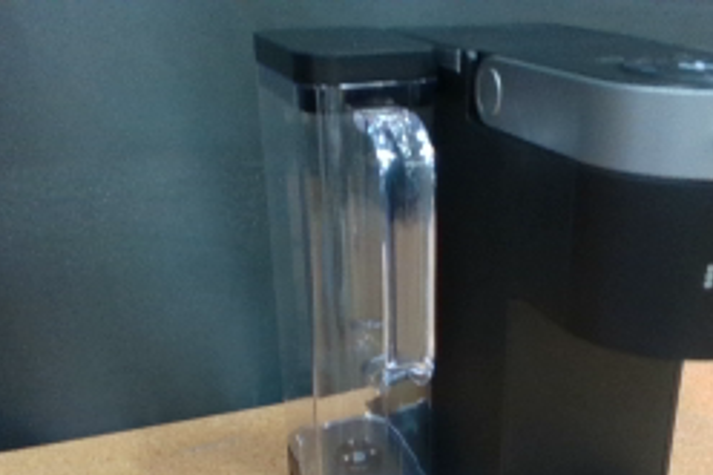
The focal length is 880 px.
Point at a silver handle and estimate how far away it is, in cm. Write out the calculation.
Pixel: (401, 136)
Edges: (390, 106), (420, 381)
Apparent span = sqrt((420 - 390)**2 + (381 - 106)**2) = 277 px
Actual span ~ 14.4 cm
Distance from the camera = focal length * actual span / apparent span = 880 * 14.4 / 277 = 45.7 cm
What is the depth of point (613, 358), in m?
0.487
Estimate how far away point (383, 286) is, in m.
0.457
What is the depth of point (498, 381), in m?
0.471
